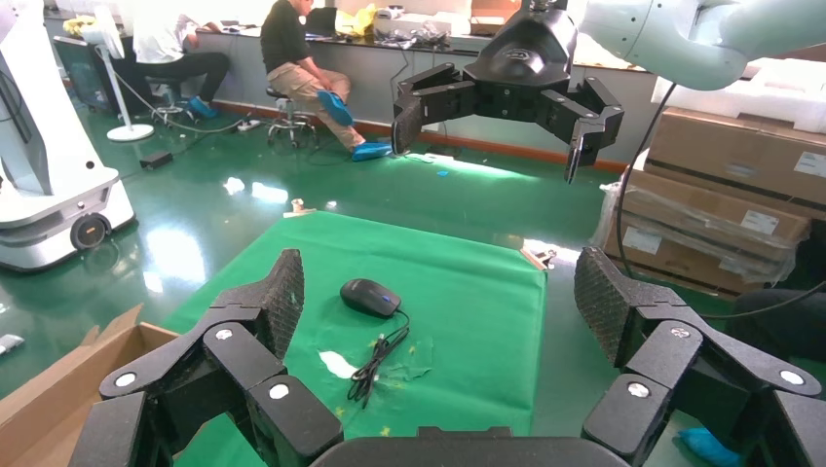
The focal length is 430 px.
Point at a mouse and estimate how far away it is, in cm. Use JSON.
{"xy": [370, 297], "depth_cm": 71.8}
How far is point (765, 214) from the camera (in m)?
1.645
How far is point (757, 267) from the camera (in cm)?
175.9
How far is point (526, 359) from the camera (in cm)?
65.9
